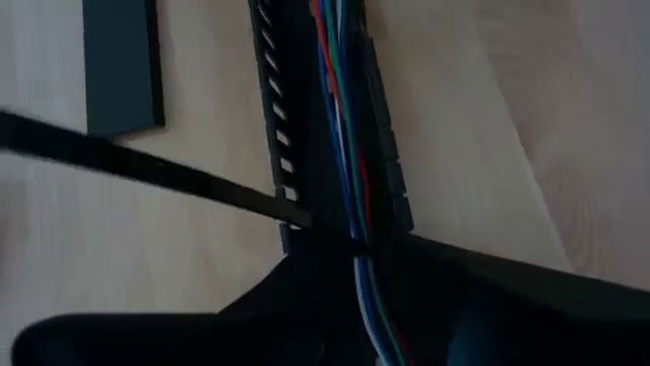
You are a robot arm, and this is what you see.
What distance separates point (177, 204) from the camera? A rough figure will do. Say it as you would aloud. nineteen centimetres
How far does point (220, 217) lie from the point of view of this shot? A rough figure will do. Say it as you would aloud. nineteen centimetres
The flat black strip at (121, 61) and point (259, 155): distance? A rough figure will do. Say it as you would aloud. twelve centimetres
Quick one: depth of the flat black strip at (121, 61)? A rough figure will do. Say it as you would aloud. twenty-one centimetres
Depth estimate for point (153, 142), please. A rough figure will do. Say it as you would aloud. twenty centimetres
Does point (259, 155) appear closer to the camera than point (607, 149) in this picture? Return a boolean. false
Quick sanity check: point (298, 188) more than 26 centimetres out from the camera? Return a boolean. false
